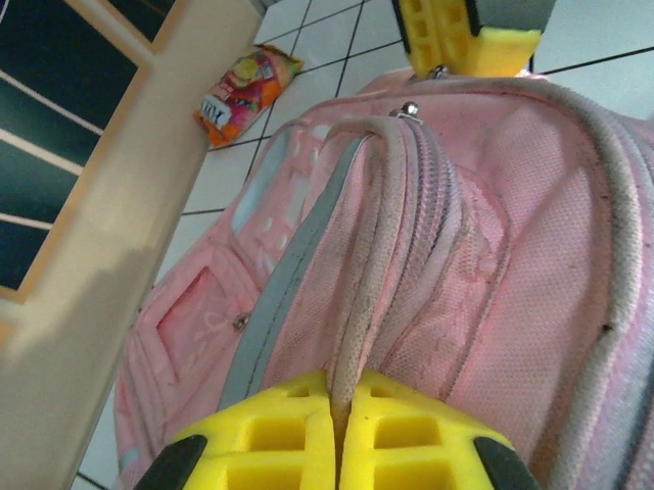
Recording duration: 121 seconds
1. From where this photo was taken, how far away is pixel (239, 115)? [millimeters]
504
2. Which has more distance from the camera: pixel (248, 124) or the bag near (373, 255)?
pixel (248, 124)
3. I wonder if pixel (474, 33) is further away from the camera than pixel (216, 185). True or false?
False
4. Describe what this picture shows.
Yellow gripper fingers are pinching part of a pink backpack with grey trim on a white tiled floor, with a bright orange snack packet lying nearby.
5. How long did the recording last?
121 seconds
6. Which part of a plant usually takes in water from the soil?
The roots
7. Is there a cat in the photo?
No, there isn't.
